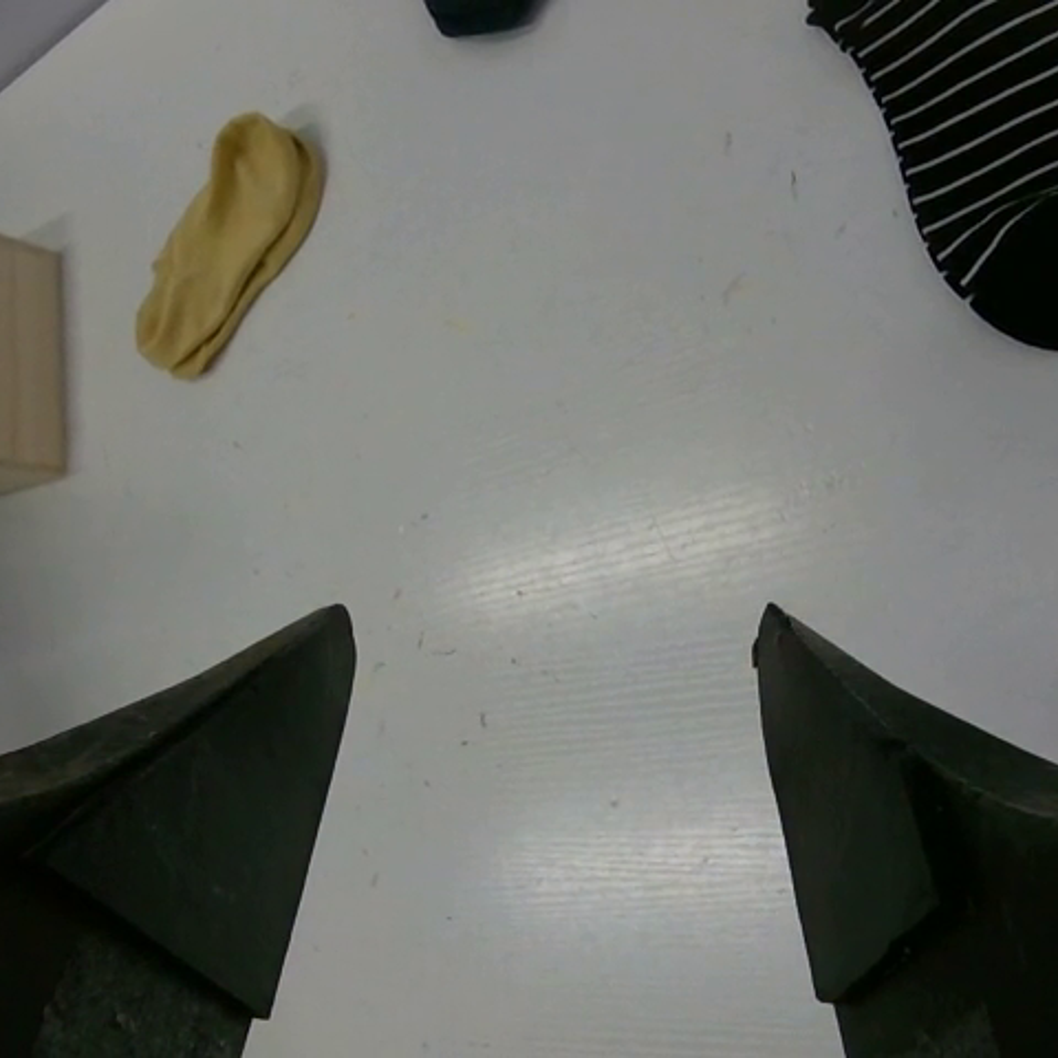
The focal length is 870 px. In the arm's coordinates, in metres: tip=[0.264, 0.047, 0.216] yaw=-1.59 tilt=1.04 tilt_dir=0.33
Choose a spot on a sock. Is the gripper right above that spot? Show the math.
Sock: at (1037, 137)
Going straight down, the gripper lands at: (850, 607)
Offset right in the image ≈ 0.070 m
Offset up in the image ≈ 0.164 m
Image right, in the arm's axes = (cos(yaw), sin(yaw)) = (cos(-1.59), sin(-1.59)) = (-0.019, -1.000)
Image up, in the arm's axes = (-sin(yaw), cos(yaw)) = (1.000, -0.019)
Move = offset right · image right + offset up · image up = 0.070 · (-0.019, -1.000) + 0.164 · (1.000, -0.019) = (0.163, -0.073) m
Target = tip + move = (0.264, 0.047) + (0.163, -0.073) = (0.427, -0.026) m
Length of the move = √(0.163² + (-0.073)²) = 0.179 m
Lined up (within 0.02 m)? 0.179 ≥ 0.02, so no
